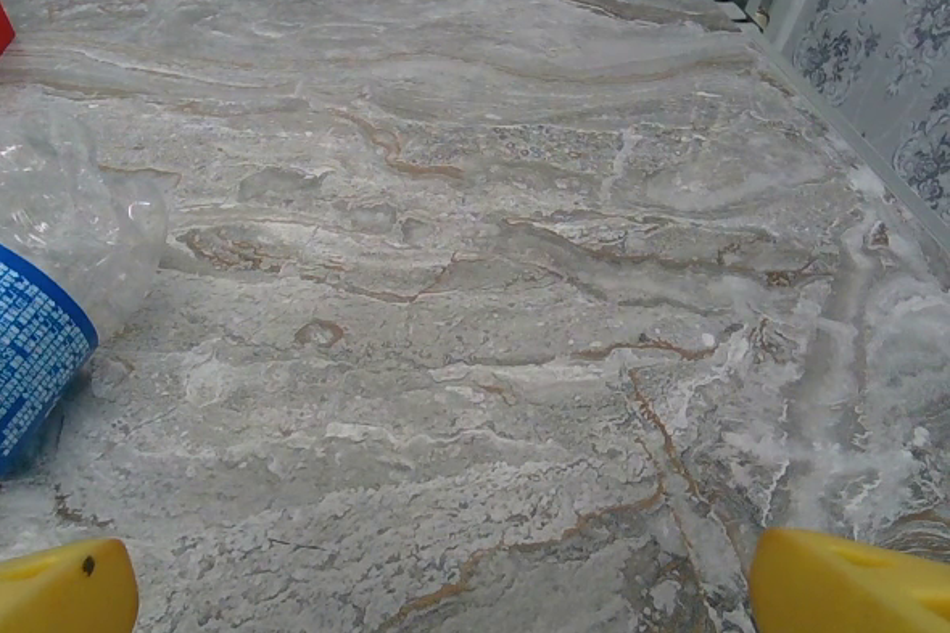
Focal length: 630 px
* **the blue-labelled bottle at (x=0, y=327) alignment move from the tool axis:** left by 3.9 inches, up by 0.5 inches
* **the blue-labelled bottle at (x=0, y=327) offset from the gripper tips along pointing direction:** 2.2 inches
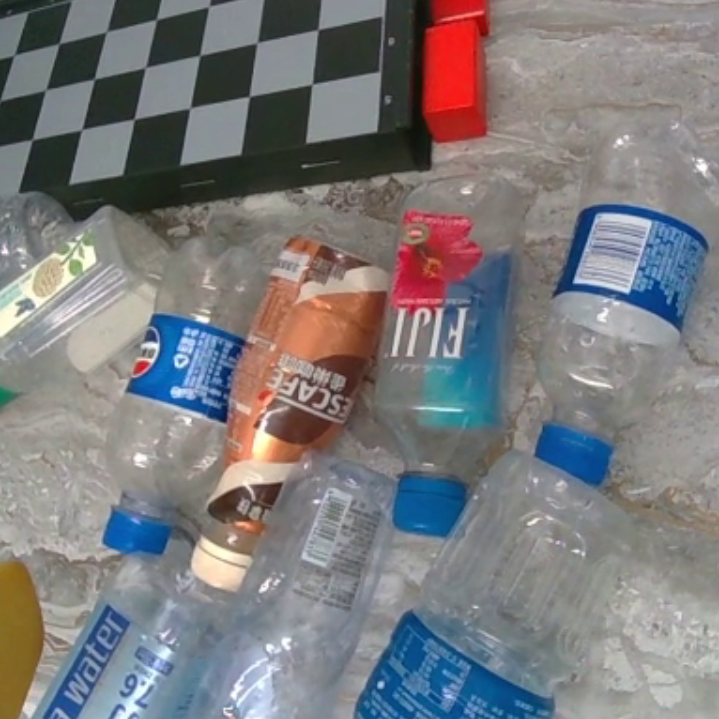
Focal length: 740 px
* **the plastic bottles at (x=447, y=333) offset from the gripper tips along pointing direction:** 8.2 inches
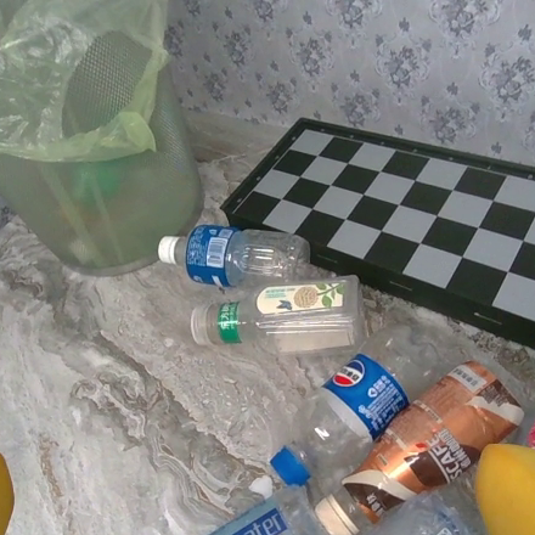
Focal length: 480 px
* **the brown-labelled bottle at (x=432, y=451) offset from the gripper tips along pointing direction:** 7.1 inches
